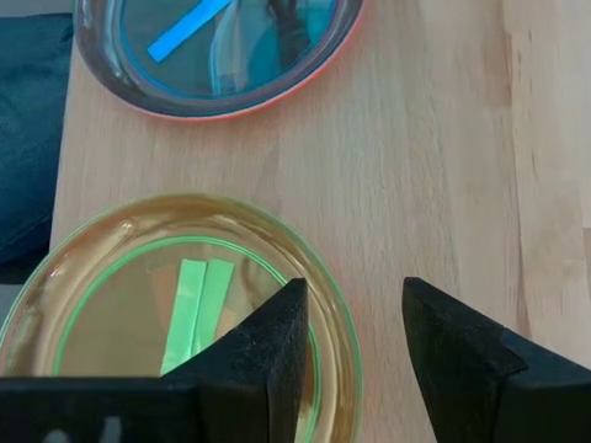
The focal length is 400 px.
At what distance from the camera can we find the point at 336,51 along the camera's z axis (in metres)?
0.190

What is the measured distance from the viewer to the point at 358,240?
0.172m

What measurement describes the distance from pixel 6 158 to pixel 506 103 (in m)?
0.490

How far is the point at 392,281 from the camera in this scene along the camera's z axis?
16.5 centimetres

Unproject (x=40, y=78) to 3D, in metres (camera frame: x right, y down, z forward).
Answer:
(-0.273, -0.154, 0.446)

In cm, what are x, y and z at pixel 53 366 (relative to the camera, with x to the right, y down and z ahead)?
(-10.4, 6.3, 17.9)

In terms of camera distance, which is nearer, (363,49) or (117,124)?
(363,49)

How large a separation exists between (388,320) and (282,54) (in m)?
0.139

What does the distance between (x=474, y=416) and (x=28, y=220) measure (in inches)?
19.80

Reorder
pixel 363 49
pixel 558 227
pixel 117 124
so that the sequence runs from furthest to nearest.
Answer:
pixel 558 227 > pixel 117 124 > pixel 363 49

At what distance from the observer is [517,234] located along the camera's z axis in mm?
300

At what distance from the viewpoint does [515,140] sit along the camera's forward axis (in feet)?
1.043

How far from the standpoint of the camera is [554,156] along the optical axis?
30.9cm

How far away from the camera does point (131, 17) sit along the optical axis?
224 millimetres

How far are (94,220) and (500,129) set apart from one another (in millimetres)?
304

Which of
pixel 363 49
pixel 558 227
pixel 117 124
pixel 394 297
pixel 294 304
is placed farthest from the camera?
pixel 558 227

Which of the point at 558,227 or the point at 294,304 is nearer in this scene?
the point at 294,304

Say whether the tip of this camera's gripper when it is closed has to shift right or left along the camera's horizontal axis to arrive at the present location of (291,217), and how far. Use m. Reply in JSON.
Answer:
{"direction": "left", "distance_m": 0.019}

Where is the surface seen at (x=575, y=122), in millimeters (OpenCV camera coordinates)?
(230, -81, 312)

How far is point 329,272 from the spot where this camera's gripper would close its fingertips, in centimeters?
6.2

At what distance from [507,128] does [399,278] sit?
0.751 feet

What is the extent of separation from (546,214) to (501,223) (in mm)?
35

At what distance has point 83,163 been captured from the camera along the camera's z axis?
0.213 metres

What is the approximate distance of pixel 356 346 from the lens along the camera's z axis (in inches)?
6.10

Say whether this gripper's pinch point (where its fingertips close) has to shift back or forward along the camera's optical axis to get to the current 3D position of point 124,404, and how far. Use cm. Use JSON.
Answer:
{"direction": "back", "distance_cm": 7.2}

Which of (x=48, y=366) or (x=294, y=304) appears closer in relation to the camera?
(x=294, y=304)

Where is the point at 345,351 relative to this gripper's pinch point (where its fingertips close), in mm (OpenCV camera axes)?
(1, 30, 44)
